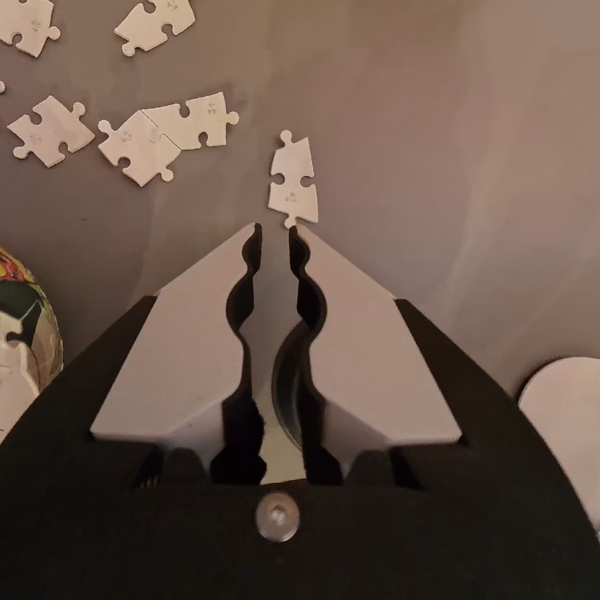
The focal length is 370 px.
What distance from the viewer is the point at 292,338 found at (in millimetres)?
189

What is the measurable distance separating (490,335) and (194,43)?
206 mm

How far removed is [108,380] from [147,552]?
3.4 centimetres

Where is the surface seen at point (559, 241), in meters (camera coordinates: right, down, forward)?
(0.130, -0.031, 0.191)

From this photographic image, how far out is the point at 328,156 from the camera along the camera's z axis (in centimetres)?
17.6

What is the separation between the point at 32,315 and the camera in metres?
0.122

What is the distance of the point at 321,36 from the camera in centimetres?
16.5

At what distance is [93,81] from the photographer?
0.161m

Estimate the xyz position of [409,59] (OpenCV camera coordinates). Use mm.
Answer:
(52, -117, 170)

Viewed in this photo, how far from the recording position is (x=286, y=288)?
0.186m

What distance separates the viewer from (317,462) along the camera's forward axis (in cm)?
20.0

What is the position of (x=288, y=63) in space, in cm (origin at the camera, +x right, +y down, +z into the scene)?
(-0.6, -11.4, 16.6)

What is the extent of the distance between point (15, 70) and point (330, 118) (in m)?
0.153

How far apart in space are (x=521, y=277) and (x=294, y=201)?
0.121 metres

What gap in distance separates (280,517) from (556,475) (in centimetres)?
4.4

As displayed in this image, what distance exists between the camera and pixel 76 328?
7.15 inches

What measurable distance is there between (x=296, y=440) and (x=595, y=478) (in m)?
0.156

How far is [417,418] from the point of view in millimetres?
71
